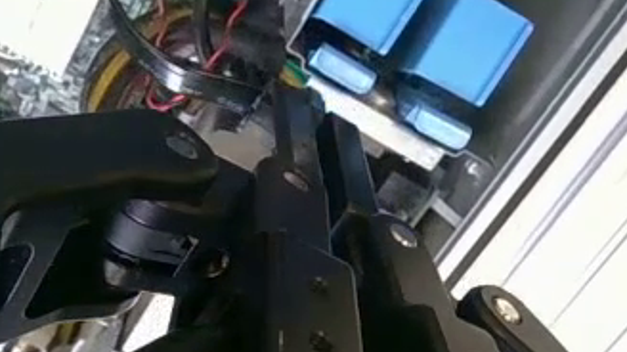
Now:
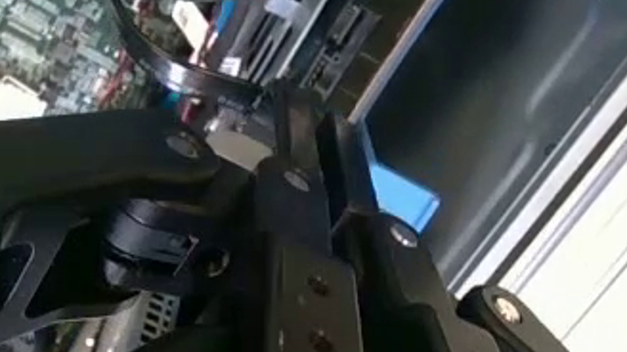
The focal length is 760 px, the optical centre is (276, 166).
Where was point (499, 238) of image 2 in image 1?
[596, 60]
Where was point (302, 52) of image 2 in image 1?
out of view
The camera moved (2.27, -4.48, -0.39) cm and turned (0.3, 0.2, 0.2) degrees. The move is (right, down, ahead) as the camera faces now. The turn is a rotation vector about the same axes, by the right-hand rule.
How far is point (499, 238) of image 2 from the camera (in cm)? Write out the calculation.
In image 1: (596, 60)
Lens distortion: small
Without the rotation = (596, 60) rotated by (-0.3, -0.2, -0.2) degrees = (592, 63)
Shift in y = 63 - 238 = -175 px
Pixels from centre = 63 - 166 = -103 px
Depth = (focal length * move down - pixels from centre * move ahead) / shift = (760 * (-4.48) - (-103) * (-0.39)) / (-175) = (-3404.8 - 40.17) / (-175) = -3444.97 / (-175) = 19.7 cm
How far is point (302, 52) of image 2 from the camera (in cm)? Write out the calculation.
In image 1: out of view, so can't triangulate
Depth ~ 19.6 cm
